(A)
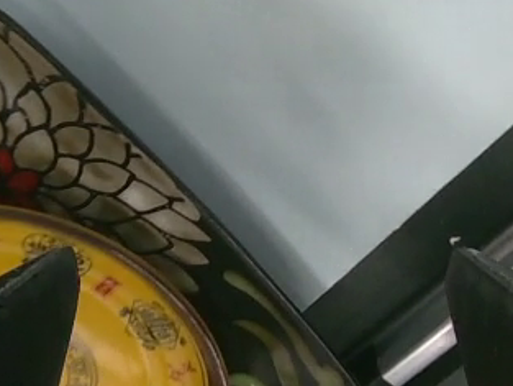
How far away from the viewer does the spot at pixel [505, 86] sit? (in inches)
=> Approximately 8.1 inches.
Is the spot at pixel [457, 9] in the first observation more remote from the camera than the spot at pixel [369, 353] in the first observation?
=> no
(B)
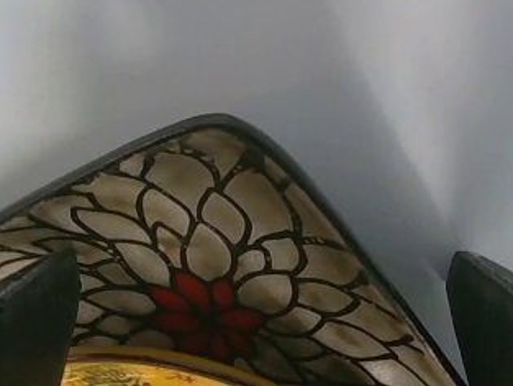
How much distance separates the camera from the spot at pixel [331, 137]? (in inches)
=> That's 5.7 inches.
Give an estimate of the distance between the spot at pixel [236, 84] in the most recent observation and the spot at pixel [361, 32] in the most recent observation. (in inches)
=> ~1.2 inches
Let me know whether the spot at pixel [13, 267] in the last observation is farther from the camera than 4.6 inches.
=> yes
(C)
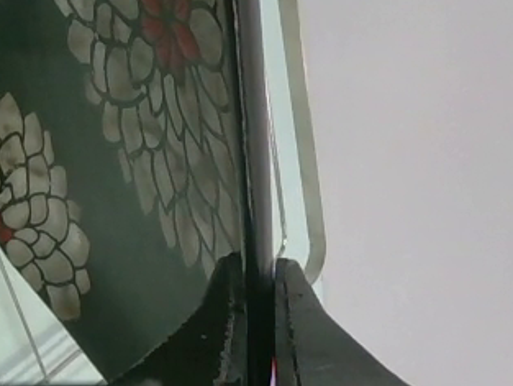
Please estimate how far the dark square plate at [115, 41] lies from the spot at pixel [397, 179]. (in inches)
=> I get 18.1 inches.
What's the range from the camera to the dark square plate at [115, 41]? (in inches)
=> About 7.0 inches from the camera.
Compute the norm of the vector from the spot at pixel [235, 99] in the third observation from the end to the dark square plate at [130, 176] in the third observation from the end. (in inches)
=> 1.7 inches or so.
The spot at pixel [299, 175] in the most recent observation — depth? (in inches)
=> Its depth is about 25.4 inches.
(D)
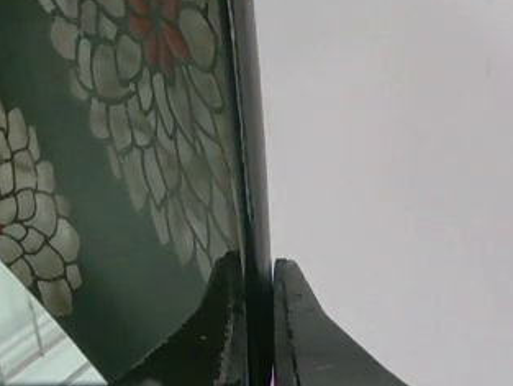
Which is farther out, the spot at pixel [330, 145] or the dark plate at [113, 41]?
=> The spot at pixel [330, 145] is more distant.
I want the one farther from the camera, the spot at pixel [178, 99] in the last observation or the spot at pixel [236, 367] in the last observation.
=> That would be the spot at pixel [178, 99] in the last observation.
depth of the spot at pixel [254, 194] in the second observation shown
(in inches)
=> Around 5.3 inches.
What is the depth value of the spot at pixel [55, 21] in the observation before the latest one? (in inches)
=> The spot at pixel [55, 21] in the observation before the latest one sits about 7.7 inches away.
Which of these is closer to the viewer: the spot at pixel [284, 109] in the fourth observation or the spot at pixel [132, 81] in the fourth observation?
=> That's the spot at pixel [132, 81] in the fourth observation.
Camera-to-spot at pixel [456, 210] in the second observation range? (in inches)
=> The depth is 5.8 inches.
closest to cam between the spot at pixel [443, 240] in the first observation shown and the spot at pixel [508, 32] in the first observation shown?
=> the spot at pixel [508, 32] in the first observation shown
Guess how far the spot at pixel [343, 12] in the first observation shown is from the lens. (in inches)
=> About 7.8 inches from the camera.
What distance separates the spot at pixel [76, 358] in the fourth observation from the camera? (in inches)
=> The depth is 18.2 inches.
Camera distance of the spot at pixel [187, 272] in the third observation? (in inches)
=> Its depth is about 7.3 inches.
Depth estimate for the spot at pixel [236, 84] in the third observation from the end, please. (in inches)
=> Around 5.7 inches.
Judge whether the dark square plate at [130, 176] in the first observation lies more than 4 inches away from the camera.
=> yes
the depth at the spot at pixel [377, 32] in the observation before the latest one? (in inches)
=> I'd say 21.5 inches.
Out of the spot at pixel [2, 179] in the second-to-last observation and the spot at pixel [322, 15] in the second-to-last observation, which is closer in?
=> Closer: the spot at pixel [2, 179] in the second-to-last observation
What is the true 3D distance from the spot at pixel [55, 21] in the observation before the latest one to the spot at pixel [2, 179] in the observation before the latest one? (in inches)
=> Somewhere around 3.3 inches.
